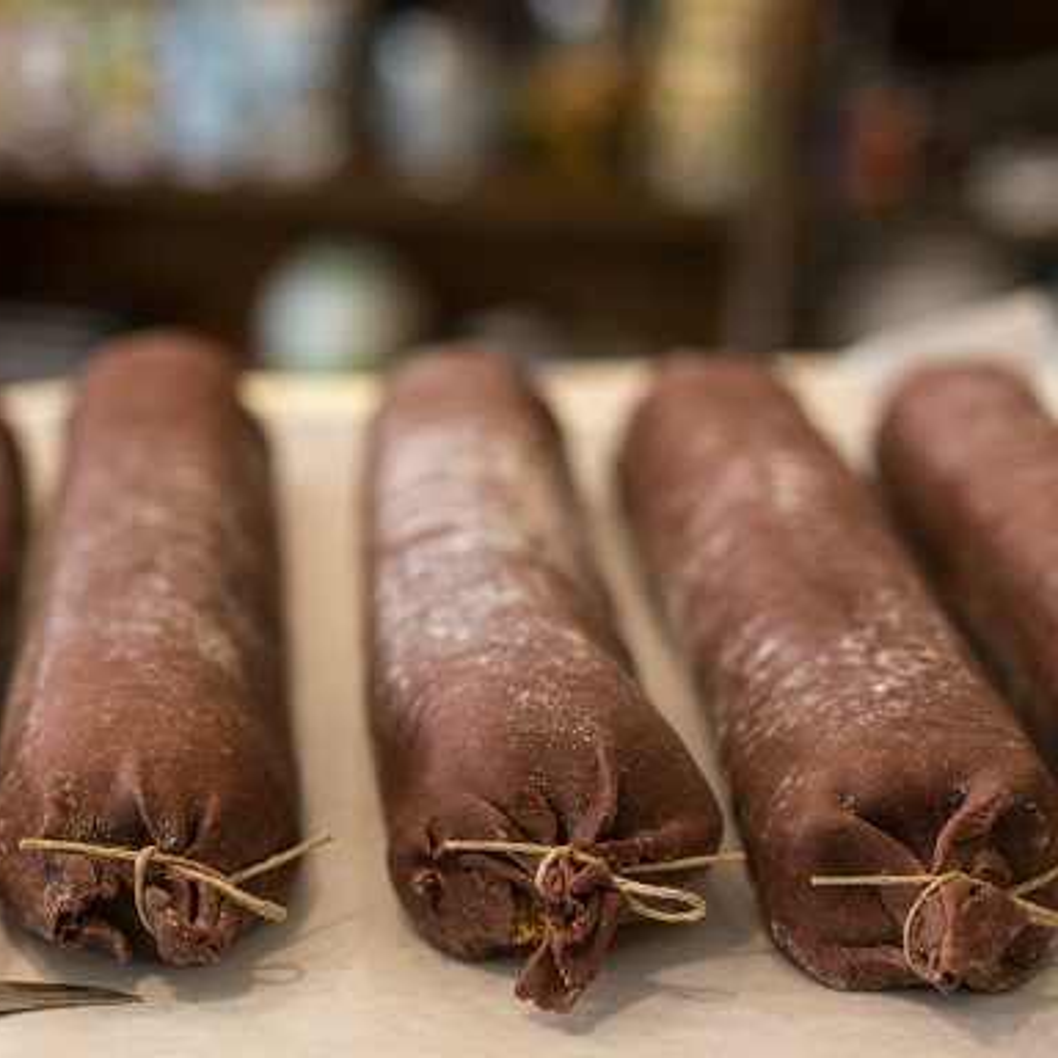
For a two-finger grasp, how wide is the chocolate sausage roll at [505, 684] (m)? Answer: Looks like 0.056 meters.
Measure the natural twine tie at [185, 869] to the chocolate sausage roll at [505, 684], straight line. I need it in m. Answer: That's roughly 0.082 meters.
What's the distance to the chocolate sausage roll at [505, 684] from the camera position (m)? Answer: About 0.624 meters from the camera.
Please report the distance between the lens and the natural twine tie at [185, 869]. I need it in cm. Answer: Maybe 59.5 centimeters.
